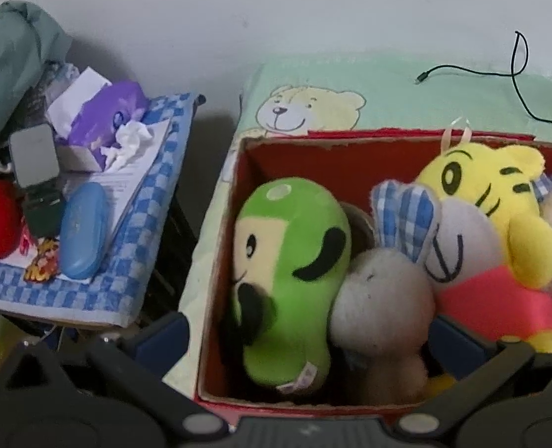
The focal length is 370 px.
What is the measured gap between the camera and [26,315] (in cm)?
37.0

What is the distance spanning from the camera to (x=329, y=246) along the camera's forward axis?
0.571 feet

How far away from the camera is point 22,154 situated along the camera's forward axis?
39.8 centimetres

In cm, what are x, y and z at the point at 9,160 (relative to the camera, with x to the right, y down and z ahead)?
(-40.7, -9.4, 44.2)

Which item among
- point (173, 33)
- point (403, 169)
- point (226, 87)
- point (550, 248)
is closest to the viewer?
point (550, 248)

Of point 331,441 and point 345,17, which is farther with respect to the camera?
point 345,17

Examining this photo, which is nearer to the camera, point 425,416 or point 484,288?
point 425,416

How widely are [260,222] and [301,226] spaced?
2.5cm

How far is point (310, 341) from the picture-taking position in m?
0.194

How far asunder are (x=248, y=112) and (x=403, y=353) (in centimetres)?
41.0

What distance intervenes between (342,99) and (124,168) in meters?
0.330

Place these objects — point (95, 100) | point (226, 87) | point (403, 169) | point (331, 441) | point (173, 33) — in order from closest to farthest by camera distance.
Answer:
point (331, 441) → point (403, 169) → point (95, 100) → point (173, 33) → point (226, 87)

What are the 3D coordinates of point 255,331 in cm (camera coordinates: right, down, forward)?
(-1.2, 5.8, 19.3)

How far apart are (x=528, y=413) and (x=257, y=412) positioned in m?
0.126

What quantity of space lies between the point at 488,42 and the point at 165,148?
1.851 ft

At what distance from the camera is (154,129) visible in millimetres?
533

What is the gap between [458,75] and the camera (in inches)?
20.72

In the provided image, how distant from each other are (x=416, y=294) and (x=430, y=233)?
37 mm

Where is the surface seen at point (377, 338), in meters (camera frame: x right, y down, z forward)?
(0.057, 0.065, 0.196)

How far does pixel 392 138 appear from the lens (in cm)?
25.3

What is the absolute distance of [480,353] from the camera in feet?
0.304

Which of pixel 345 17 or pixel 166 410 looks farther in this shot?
pixel 345 17

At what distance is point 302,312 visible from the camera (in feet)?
0.637
